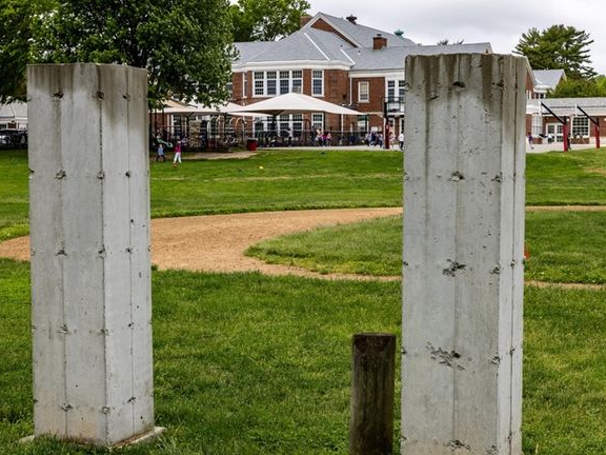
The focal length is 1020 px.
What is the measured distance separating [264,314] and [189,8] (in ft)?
124

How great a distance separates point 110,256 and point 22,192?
24313 mm

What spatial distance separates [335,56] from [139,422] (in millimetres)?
61687

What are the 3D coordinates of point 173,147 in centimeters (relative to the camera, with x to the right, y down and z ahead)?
(-614, -376, 4846)

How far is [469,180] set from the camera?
4367mm

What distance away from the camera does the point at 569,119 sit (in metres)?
68.2

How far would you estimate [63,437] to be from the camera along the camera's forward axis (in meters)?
5.29

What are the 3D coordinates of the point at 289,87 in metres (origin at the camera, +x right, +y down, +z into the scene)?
(-0.84, -8.92, 65.37)

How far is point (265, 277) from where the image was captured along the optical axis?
11.1 metres

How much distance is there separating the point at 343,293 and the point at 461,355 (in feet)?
18.6

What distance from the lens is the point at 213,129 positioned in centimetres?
5526

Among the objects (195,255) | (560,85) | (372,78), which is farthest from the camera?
(560,85)

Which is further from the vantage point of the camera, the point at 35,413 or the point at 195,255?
the point at 195,255

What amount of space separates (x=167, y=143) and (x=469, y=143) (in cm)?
4577

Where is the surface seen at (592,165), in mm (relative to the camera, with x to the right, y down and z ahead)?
(10517, -2234, 36733)

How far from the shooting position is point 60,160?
518 centimetres

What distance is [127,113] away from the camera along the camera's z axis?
5.22 metres

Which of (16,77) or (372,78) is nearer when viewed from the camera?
(16,77)

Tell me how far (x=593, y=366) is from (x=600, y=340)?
0.83 m

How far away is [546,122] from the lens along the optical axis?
71.5 meters

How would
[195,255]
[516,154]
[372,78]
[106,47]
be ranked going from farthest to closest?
[372,78]
[106,47]
[195,255]
[516,154]

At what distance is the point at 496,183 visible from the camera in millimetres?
4333

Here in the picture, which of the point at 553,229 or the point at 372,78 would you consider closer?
the point at 553,229
